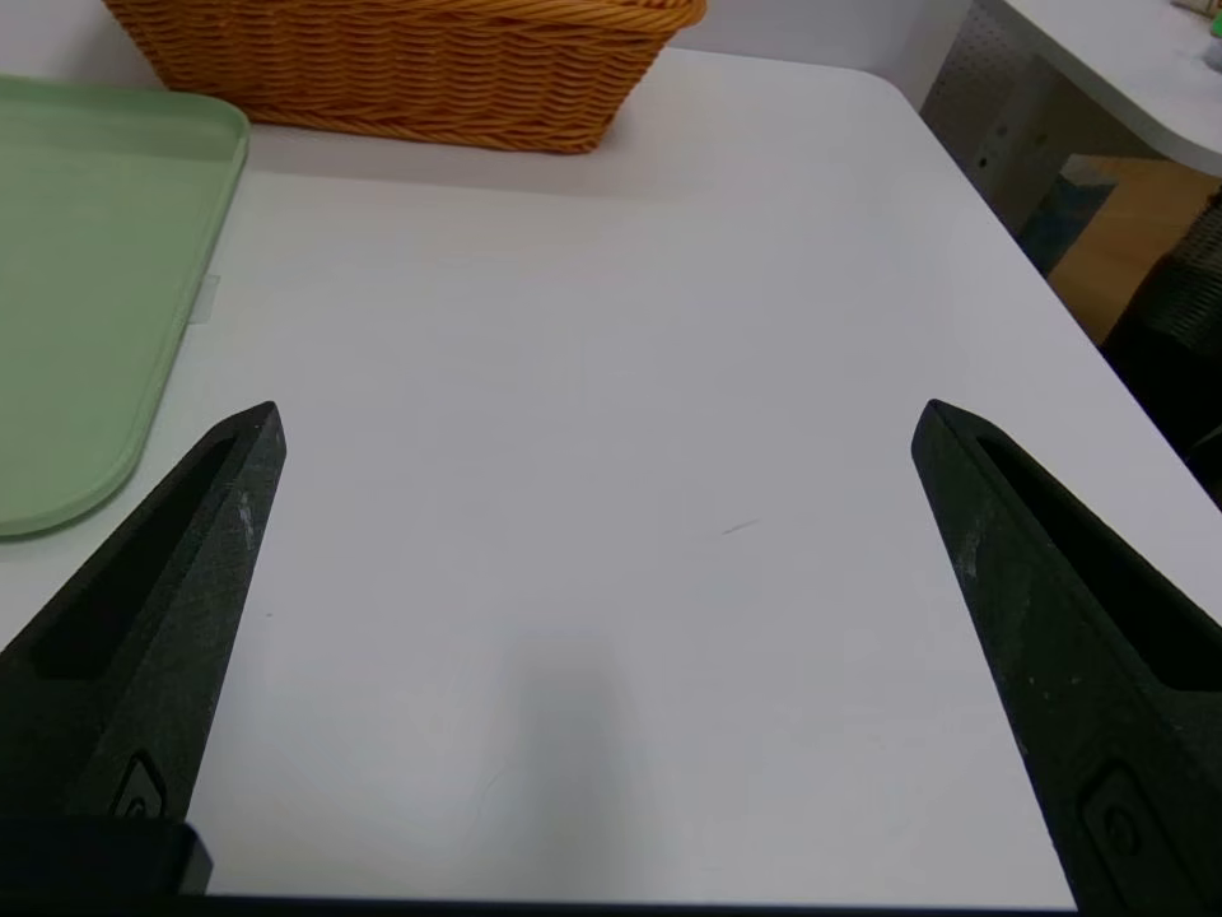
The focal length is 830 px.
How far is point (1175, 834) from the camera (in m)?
0.07
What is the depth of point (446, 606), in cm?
24.8
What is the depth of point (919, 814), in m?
0.22
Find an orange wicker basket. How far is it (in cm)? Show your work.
Position in the image: (503, 74)
Endpoints: (161, 76), (640, 76)
Apparent size = 640 − 161 = 479 px
True size ≈ 23.2 cm
Distance from the camera = focal length × true size / apparent size = 830 × 23.2 / 479 = 40.2 cm
